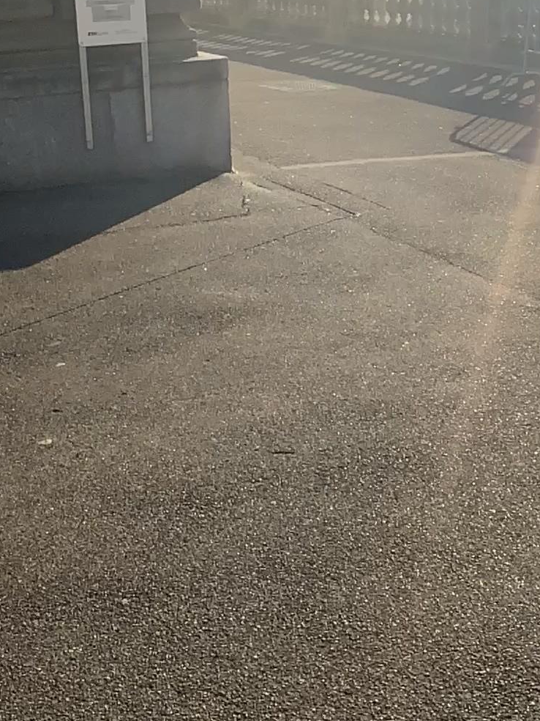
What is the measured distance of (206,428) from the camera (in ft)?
12.2

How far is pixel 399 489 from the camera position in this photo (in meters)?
3.31

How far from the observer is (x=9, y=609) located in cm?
275

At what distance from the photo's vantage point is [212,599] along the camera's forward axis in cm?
280

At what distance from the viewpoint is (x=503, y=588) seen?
9.21ft

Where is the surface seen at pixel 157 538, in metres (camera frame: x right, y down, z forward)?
(-0.29, 0.45, 3.06)

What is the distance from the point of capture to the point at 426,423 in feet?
12.3

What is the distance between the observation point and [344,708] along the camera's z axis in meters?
2.40

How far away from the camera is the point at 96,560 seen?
9.71 ft

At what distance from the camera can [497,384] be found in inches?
161
